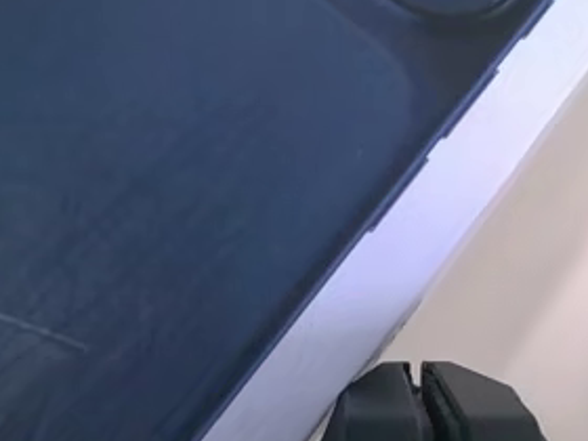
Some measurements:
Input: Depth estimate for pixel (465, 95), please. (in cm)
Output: 10.4
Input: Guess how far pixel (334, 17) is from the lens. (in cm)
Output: 10.7
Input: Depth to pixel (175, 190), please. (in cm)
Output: 9.9
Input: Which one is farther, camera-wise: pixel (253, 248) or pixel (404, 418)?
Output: pixel (253, 248)
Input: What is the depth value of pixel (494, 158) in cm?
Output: 10.1
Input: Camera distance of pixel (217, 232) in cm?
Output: 9.8
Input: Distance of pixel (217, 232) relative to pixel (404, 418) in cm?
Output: 3.4
